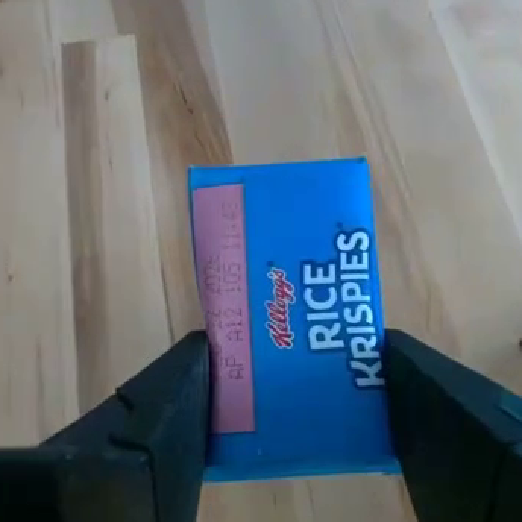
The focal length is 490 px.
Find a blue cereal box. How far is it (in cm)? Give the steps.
Position in the image: (287, 275)
Opposite edges: (283, 165), (302, 474)
Apparent size = √((302 − 283)² + (474 − 165)²) = 310 px
Real size ≈ 6.8 cm
Depth = focal length × real size ÷ apparent size = 490 × 6.8 ÷ 310 = 10.7 cm
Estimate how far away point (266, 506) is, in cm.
21.0
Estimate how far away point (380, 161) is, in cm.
26.3
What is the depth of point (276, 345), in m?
0.10
